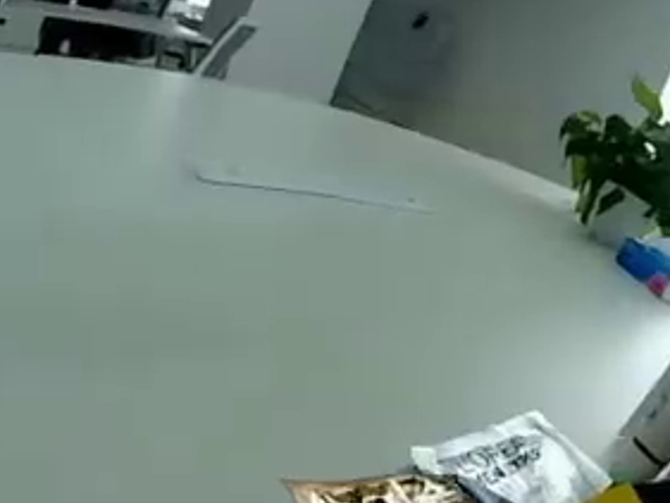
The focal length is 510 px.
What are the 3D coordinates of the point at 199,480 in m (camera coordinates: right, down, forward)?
(-0.048, 0.078, 0.157)

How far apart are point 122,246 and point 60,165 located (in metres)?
0.136

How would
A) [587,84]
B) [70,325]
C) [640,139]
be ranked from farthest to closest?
[587,84] → [640,139] → [70,325]

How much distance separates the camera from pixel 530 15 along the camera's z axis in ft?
8.935

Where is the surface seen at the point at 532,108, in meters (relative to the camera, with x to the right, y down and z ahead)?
(1.138, -0.866, 2.717)

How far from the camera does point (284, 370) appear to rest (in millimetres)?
230

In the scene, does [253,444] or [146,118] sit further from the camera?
[146,118]

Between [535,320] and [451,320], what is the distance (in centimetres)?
11.0

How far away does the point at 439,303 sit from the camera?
360 mm

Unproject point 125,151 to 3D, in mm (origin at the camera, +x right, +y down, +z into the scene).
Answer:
(-189, -95, 424)

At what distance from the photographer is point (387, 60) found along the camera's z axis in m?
3.548

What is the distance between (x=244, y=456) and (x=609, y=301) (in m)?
0.545

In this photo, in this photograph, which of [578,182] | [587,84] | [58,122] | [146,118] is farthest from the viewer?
[587,84]

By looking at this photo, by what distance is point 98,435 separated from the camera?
0.157 m

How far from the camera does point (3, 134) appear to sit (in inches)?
14.65

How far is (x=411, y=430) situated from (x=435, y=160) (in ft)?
2.680

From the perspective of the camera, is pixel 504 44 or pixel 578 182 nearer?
pixel 578 182

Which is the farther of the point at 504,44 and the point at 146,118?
the point at 504,44

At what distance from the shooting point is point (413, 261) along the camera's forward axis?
424 mm

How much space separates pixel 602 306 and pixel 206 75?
1710 mm

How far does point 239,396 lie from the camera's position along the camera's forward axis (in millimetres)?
203

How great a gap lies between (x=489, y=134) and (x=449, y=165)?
2.129 m

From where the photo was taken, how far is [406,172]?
2.479 feet
